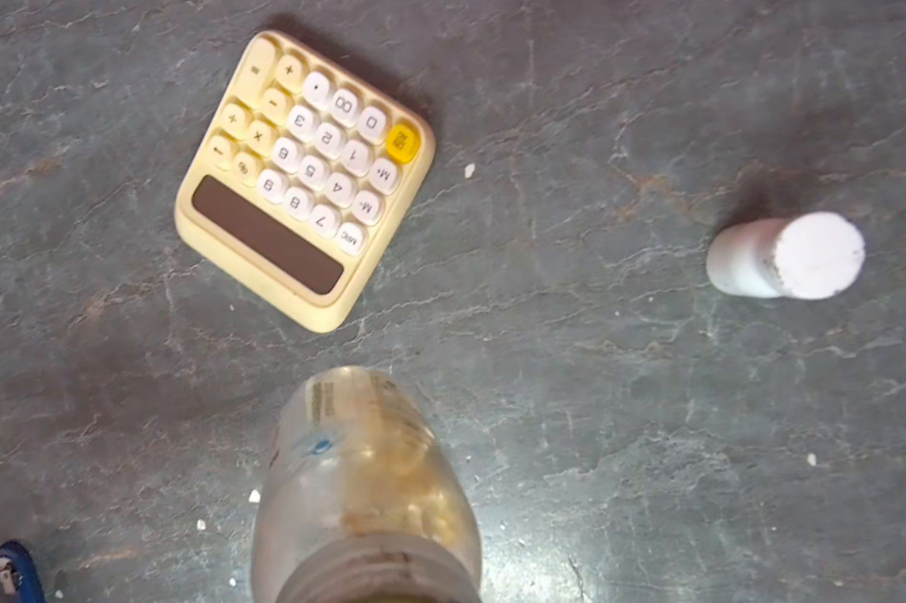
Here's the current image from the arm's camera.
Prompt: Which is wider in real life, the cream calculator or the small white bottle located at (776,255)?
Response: the cream calculator

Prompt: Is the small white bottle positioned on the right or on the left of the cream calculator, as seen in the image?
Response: right

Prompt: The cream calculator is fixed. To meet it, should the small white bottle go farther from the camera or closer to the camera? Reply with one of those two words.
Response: farther

